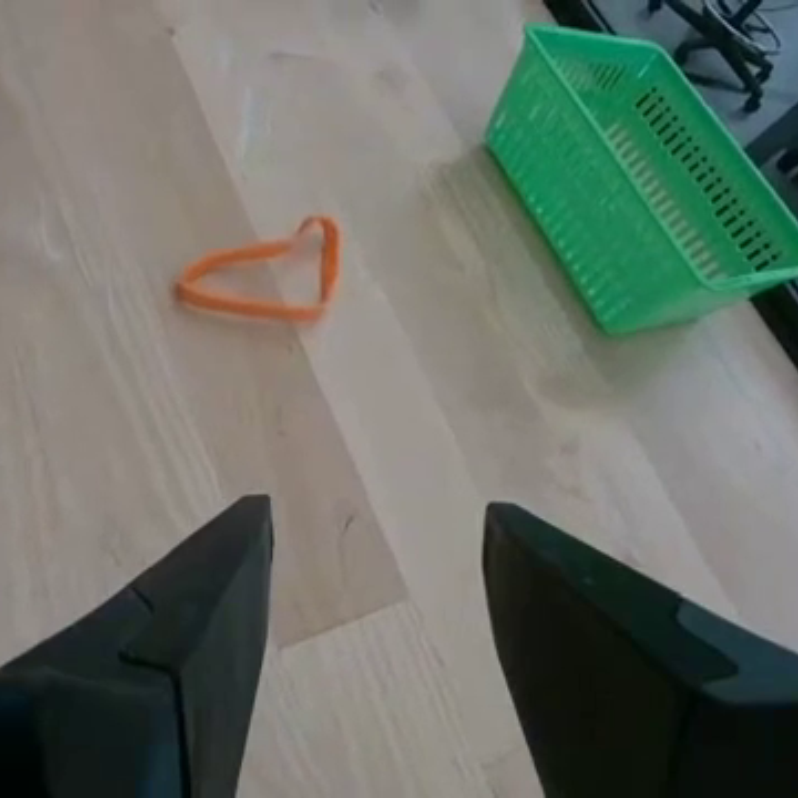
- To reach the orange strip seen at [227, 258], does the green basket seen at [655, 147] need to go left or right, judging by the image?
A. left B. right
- A. left
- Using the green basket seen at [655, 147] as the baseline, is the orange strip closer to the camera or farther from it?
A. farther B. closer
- B. closer
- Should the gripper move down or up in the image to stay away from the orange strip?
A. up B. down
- B. down
